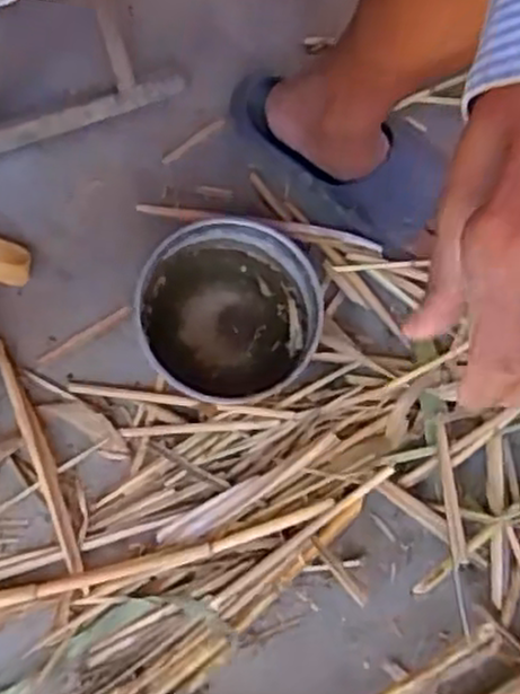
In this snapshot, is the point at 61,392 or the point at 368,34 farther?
the point at 61,392

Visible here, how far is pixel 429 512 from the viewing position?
2.377 feet

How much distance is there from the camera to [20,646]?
2.267ft

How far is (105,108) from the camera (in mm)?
790

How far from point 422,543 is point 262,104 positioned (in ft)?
1.426

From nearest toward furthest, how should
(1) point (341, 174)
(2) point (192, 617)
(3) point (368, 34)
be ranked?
(3) point (368, 34)
(2) point (192, 617)
(1) point (341, 174)

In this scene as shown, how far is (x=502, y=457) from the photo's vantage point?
0.763 m

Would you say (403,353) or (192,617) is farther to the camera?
(403,353)

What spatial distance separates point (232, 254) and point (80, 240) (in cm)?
14.7

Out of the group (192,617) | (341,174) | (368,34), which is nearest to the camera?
(368,34)

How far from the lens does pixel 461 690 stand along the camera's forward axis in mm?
723

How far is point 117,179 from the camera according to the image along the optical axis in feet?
2.620

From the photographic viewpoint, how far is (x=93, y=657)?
27.36 inches

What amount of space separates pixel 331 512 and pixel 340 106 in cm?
34.9

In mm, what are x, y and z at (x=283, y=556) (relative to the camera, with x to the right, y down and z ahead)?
(20, 177, 709)

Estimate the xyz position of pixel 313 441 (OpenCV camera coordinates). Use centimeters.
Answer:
(4.7, 8.4, 75.0)

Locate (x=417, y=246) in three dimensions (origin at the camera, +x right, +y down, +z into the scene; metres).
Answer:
(0.150, -0.096, 0.789)

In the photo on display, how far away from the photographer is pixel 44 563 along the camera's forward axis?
2.335 ft

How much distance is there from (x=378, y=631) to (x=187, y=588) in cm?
17.2

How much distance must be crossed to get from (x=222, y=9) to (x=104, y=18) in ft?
0.534

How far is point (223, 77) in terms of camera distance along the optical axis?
0.844m

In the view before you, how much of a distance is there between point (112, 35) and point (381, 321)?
0.371m

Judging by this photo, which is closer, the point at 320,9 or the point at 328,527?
the point at 328,527
